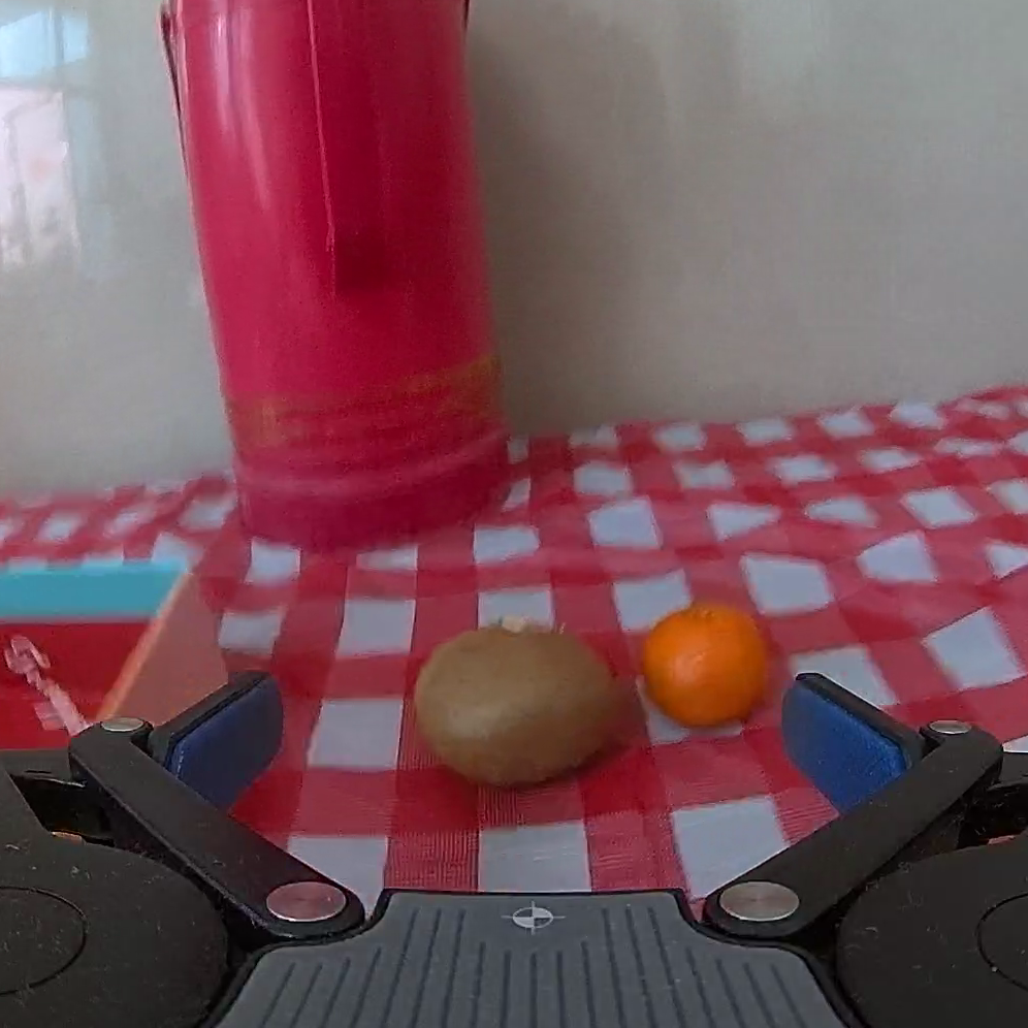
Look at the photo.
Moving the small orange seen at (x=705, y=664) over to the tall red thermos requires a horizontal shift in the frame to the left.
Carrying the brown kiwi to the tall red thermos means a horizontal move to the left in the frame.
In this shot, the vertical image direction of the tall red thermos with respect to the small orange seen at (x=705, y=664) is up.
